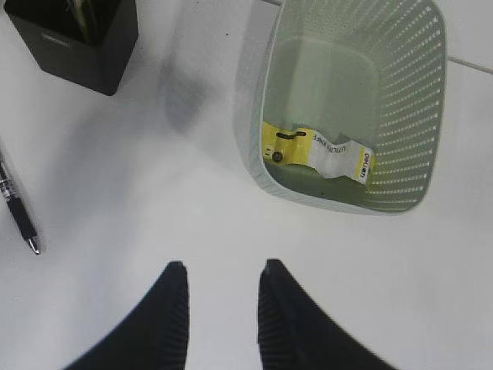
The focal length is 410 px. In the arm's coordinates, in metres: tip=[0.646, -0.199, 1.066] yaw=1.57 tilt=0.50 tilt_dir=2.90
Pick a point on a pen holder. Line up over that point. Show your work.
Pen holder: pixel (45, 23)
Going straight down, the gripper lands at: (179, 230)
Offset right in the picture ≈ -0.107 m
Offset up in the picture ≈ 0.170 m
Picture right, in the arm's axes = (cos(yaw), sin(yaw)) = (cos(1.57), sin(1.57)) = (0.001, 1.000)
Picture up, in the arm's axes = (-sin(yaw), cos(yaw)) = (-1.000, 0.001)
Move = offset right × picture right + offset up × picture up = -0.107 × (0.001, 1.000) + 0.170 × (-1.000, 0.001) = (-0.170, -0.107) m
Goal = tip + move = (0.646, -0.199) + (-0.170, -0.107) = (0.476, -0.306) m
Distance to move = √((-0.170)² + (-0.107)²) = 0.201 m
Lined up before moving (within 0.02 m)? 0.201 ≥ 0.02, so no
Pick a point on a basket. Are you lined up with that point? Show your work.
Basket: pixel (355, 67)
Going straight down, the gripper lands at: (179, 230)
Offset right in the picture ≈ 0.194 m
Offset up in the picture ≈ 0.173 m
Picture right, in the arm's axes = (cos(yaw), sin(yaw)) = (cos(1.57), sin(1.57)) = (0.001, 1.000)
Picture up, in the arm's axes = (-sin(yaw), cos(yaw)) = (-1.000, 0.001)
Move = offset right × picture right + offset up × picture up = 0.194 × (0.001, 1.000) + 0.173 × (-1.000, 0.001) = (-0.173, 0.194) m
Goal = tip + move = (0.646, -0.199) + (-0.173, 0.194) = (0.473, -0.005) m
Distance to move = √((-0.173)² + 0.194²) = 0.260 m
Lined up (within 0.02 m)? 0.260 ≥ 0.02, so no
